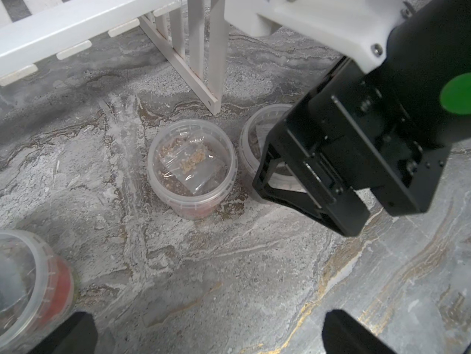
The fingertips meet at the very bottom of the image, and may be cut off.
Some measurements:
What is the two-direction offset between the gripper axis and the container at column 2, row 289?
Left: 12.9 centimeters, down: 3.7 centimeters
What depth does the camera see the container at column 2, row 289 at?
15.5 centimeters
